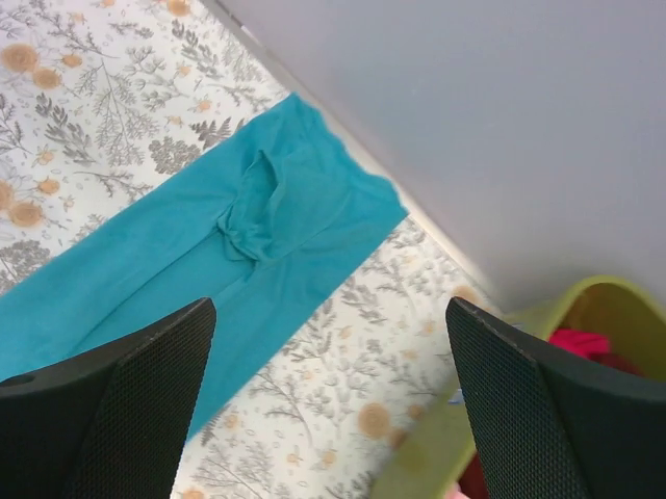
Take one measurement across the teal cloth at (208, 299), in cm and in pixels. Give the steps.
Real span ≈ 23.9 cm
Opposite edges: (137, 201), (258, 369)
Apparent span = sqrt((258 - 137)^2 + (369 - 201)^2) = 207 px
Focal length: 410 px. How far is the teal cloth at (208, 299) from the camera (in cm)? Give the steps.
Depth = focal length * real span / apparent span = 410 * 23.9 / 207 = 47.3 cm
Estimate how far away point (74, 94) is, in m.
0.495
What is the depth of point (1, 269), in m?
0.423
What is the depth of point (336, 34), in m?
0.495
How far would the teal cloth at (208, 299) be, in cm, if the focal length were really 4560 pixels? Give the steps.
Depth = focal length * real span / apparent span = 4560 * 23.9 / 207 = 526.5 cm
